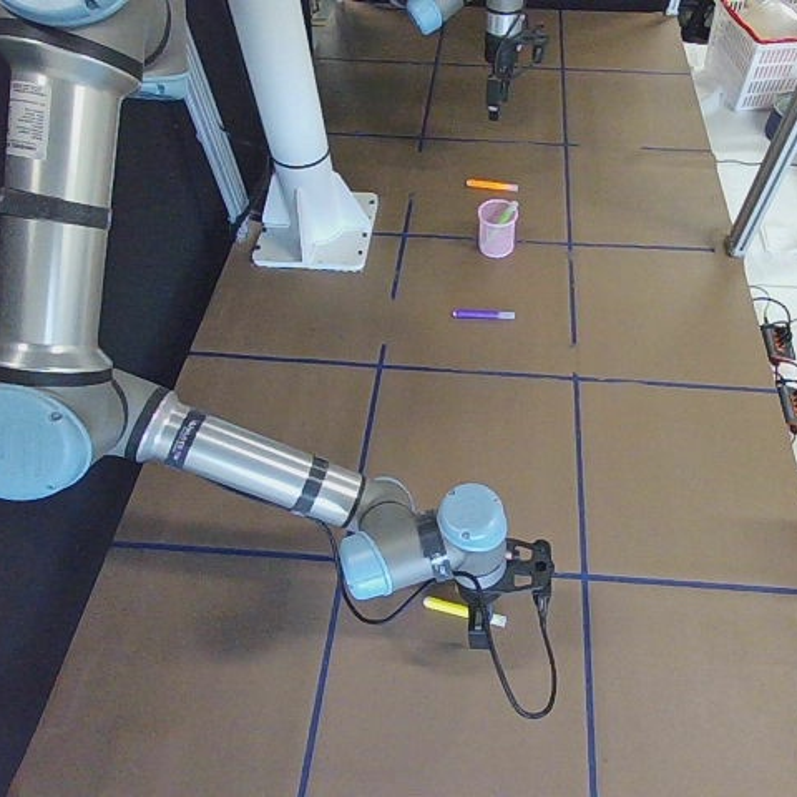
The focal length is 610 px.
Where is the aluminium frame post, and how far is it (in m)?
(776, 176), 1.247 m
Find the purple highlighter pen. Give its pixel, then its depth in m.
(488, 314), 1.327 m
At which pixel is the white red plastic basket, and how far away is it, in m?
(757, 53), 1.817 m
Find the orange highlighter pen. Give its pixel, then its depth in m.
(479, 183), 1.582 m
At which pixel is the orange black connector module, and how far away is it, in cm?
(777, 337), 138.5 cm
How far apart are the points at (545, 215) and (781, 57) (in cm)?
98.0
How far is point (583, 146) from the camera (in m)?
1.69
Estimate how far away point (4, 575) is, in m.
0.92
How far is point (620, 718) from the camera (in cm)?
89.0
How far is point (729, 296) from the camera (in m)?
1.37
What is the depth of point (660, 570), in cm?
101.3
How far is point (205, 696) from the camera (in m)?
0.91
